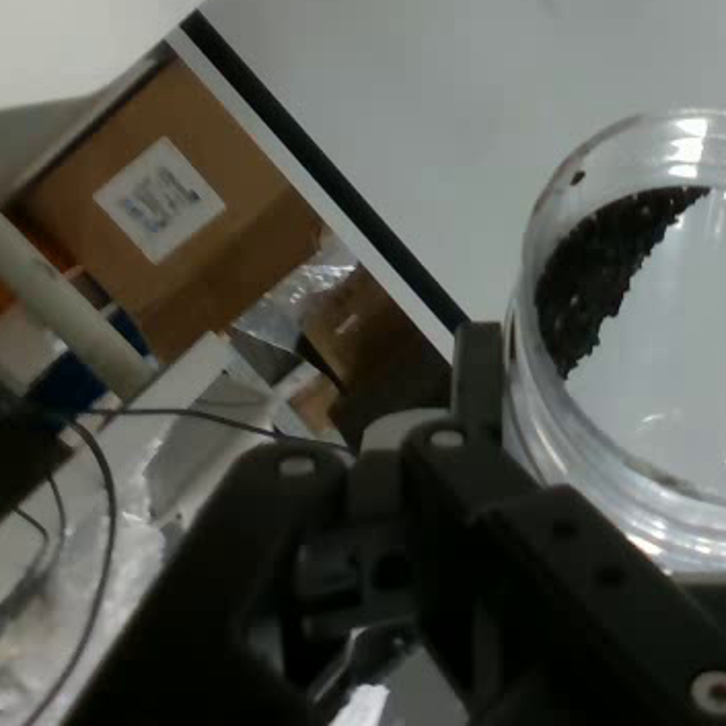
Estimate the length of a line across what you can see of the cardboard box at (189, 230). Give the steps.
True size ≈ 23.6 cm
Edge pixels: (97, 130), (254, 299)
Size in pixels = sqrt((254 - 97)^2 + (299 - 130)^2) = 231 px
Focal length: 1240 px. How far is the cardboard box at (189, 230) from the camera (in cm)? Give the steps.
Distance from the camera = focal length * true size / size in pixels = 1240 * 23.6 / 231 = 126.7 cm
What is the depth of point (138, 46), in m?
0.717
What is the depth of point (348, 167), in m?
1.129
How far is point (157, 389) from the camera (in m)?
1.010
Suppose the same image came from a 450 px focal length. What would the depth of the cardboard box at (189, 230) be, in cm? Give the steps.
Distance from the camera = focal length * true size / size in pixels = 450 * 23.6 / 231 = 46.0 cm
